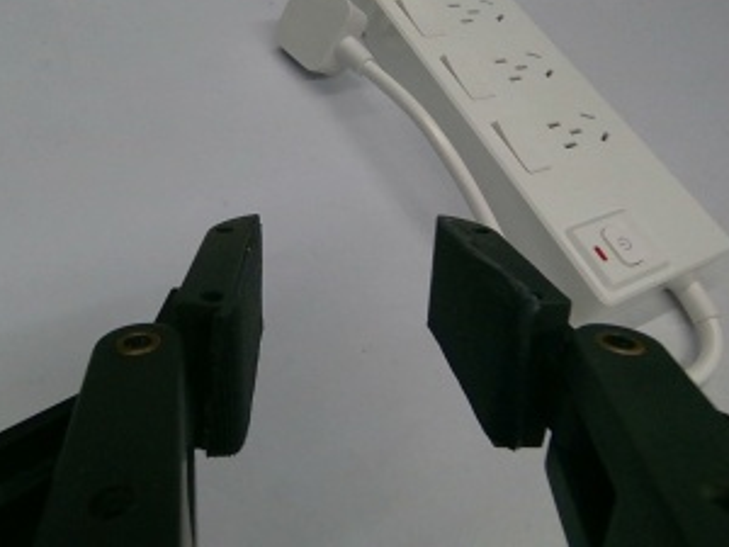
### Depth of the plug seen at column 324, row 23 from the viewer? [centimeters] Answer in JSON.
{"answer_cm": 24.6}

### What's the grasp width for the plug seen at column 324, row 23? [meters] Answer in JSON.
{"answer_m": 0.036}

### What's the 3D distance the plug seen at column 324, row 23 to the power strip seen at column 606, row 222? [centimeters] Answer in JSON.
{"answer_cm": 15.2}

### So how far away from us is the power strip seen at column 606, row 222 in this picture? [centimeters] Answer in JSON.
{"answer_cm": 21.5}

